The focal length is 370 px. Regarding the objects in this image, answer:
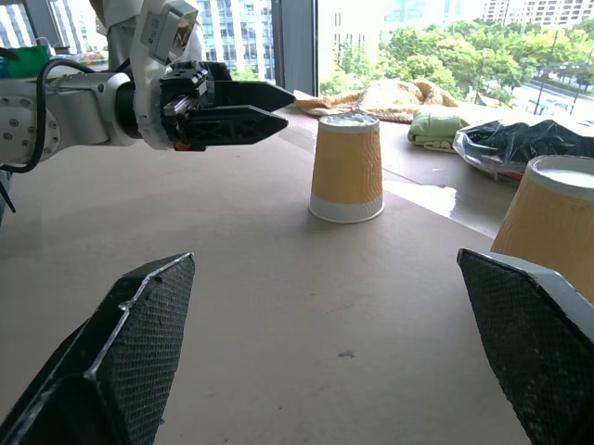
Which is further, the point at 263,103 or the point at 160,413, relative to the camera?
the point at 263,103

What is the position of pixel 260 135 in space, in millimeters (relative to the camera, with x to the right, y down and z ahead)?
(-26, -68, 286)

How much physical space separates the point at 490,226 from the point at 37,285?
14.60 inches

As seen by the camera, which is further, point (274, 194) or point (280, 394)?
point (274, 194)

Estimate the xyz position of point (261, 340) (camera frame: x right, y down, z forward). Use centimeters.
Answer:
(-1.9, 6.9, 21.7)

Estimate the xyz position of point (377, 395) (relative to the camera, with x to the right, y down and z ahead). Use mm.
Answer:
(41, 85, 181)

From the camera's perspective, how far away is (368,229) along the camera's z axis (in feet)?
1.057

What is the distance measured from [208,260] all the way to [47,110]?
17.2cm

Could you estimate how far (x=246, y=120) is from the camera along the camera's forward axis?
274mm

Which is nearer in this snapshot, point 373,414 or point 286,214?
point 373,414

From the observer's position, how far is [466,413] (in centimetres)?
16.8

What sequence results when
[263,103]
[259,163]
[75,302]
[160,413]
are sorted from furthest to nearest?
[259,163]
[263,103]
[75,302]
[160,413]

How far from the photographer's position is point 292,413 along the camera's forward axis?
17.5 cm

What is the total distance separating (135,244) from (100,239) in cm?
3.9

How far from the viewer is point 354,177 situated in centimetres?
31.5

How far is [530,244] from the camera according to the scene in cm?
21.9

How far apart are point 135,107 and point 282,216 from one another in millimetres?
156

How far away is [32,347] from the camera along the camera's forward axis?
22.2 cm

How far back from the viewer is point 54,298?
0.861ft

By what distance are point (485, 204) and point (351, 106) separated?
0.387m

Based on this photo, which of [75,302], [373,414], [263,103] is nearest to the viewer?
[373,414]

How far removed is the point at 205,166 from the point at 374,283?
11.87 inches

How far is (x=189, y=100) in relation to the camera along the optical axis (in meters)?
0.280
